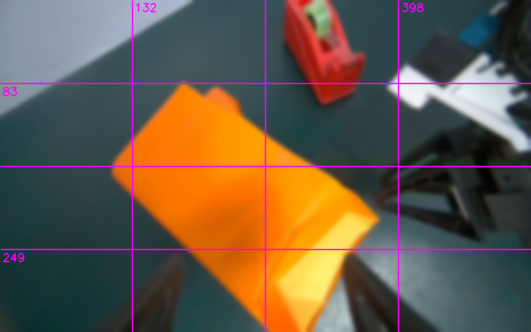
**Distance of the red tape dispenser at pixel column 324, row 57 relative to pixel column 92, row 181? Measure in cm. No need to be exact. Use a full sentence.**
The 3D distance between pixel column 92, row 181 and the red tape dispenser at pixel column 324, row 57 comes to 39 cm.

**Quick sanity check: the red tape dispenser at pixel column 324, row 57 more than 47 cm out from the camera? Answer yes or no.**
no

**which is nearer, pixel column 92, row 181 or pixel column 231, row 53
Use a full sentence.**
In the depth comparison of pixel column 92, row 181 and pixel column 231, row 53, the closer one is pixel column 92, row 181.

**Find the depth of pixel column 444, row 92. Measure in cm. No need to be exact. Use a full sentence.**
The distance from the camera to pixel column 444, row 92 is 12 cm.

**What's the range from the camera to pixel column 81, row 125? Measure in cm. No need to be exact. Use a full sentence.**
Looking through the camera, pixel column 81, row 125 is about 32 cm away.

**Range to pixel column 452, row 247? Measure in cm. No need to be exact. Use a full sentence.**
The distance between the lens and pixel column 452, row 247 is 23 cm.

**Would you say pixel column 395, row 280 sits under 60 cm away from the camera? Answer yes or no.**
yes

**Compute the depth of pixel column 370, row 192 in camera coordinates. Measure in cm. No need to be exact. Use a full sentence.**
Measured from the camera, pixel column 370, row 192 is 26 cm away.

